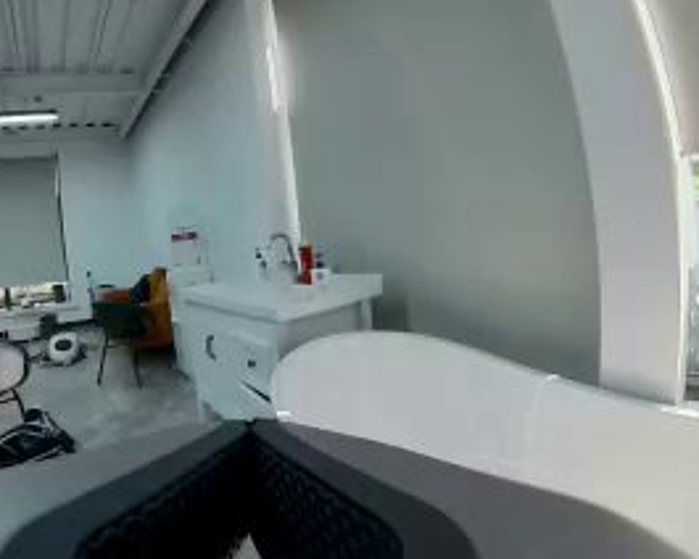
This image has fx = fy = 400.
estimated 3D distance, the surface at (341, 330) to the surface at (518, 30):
1.22 m
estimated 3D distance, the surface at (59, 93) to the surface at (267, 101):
2.58 m
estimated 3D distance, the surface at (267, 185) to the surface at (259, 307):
1.01 m
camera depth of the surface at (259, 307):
1.37 m
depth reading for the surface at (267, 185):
2.14 m
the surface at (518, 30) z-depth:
1.12 m
